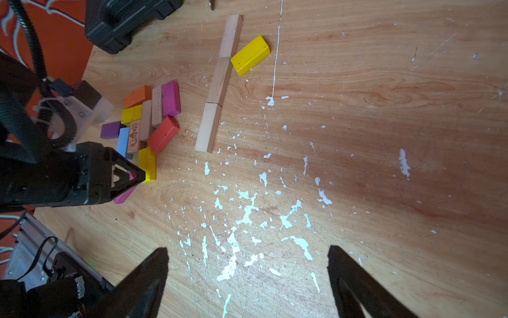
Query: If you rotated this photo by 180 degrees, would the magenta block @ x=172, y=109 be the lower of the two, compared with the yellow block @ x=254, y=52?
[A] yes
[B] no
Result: B
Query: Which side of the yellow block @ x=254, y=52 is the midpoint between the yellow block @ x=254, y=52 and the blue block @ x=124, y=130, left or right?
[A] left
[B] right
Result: A
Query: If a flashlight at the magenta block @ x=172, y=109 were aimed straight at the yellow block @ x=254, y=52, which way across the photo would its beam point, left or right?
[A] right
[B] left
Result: A
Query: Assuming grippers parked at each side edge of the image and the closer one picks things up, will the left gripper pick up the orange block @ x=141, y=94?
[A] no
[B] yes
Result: B
